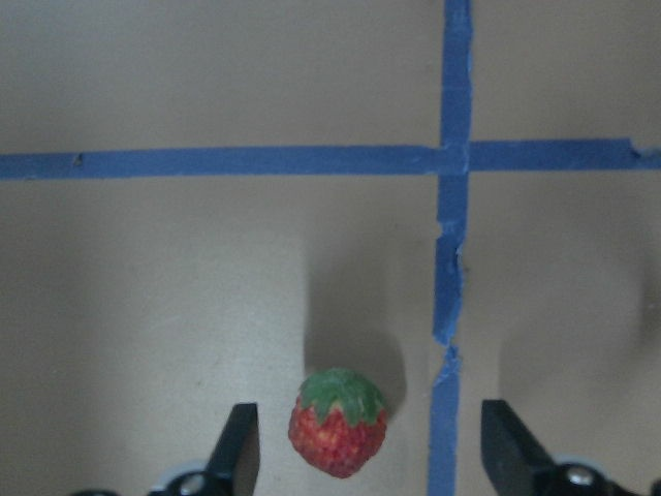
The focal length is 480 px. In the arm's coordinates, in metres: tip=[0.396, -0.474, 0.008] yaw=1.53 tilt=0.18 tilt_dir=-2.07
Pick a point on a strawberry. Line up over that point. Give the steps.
Strawberry: pixel (338, 415)
Spot straight below the gripper: (368, 422)
Gap right in the picture ≈ -0.007 m
Gap up in the picture ≈ 0.008 m
Picture right, in the arm's axes = (cos(yaw), sin(yaw)) = (cos(1.53), sin(1.53)) = (0.041, 0.999)
Picture up, in the arm's axes = (-sin(yaw), cos(yaw)) = (-0.999, 0.041)
Move = gap right × picture right + gap up × picture up = -0.007 × (0.041, 0.999) + 0.008 × (-0.999, 0.041) = (-0.008, -0.007) m
Target = tip + move = (0.396, -0.474) + (-0.008, -0.007) = (0.388, -0.481) m
Distance to move = √((-0.008)² + (-0.007)²) = 0.011 m
Lined up before moving (within 0.02 m)? 0.011 < 0.02, so yes
